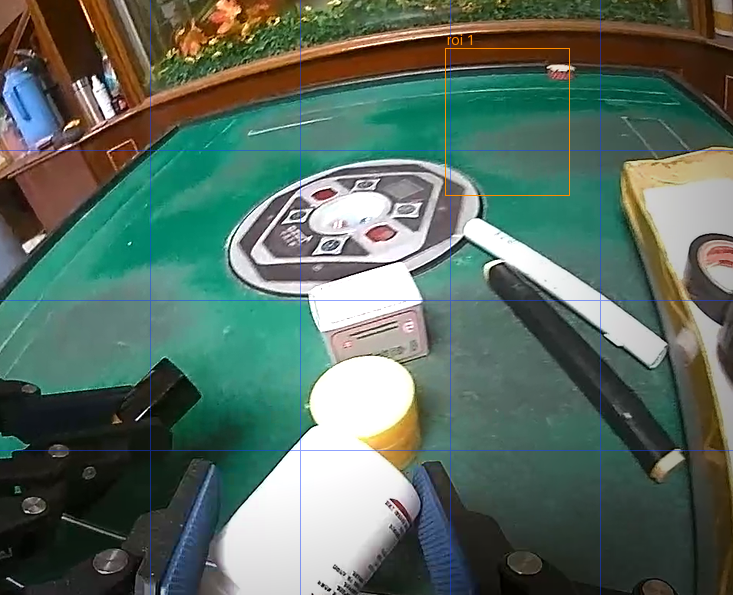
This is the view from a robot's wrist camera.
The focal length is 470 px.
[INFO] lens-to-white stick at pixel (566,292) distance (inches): 9.1
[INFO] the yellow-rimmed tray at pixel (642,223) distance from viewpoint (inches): 8.8
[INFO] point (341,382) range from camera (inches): 7.2
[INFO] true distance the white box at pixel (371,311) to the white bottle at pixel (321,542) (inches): 5.2
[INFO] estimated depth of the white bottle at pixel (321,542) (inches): 3.5
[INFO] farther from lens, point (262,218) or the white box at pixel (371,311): point (262,218)
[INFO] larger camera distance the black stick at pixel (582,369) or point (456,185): point (456,185)
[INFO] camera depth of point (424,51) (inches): 46.3
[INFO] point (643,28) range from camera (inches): 39.2
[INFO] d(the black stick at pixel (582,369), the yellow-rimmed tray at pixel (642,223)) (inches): 3.8
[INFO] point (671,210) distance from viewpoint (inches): 9.7
